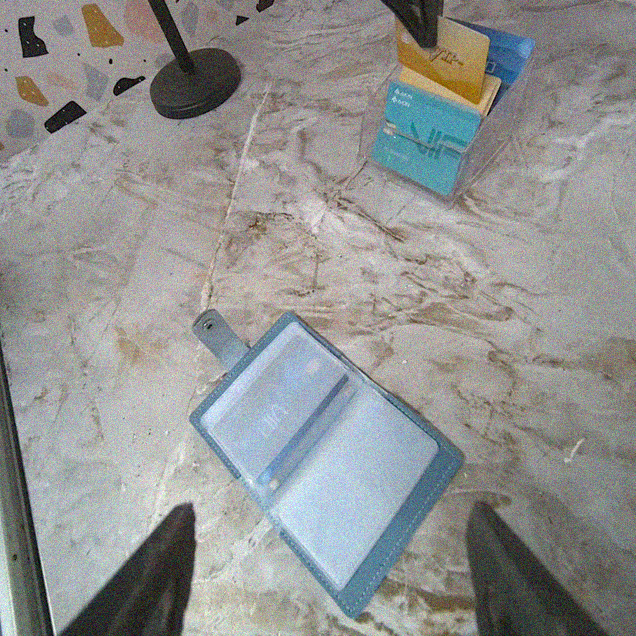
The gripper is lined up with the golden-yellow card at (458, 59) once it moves 10cm to the right and 11cm up.
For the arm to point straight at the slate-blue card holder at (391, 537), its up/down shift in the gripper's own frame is 13cm down.
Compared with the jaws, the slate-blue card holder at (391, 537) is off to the right.
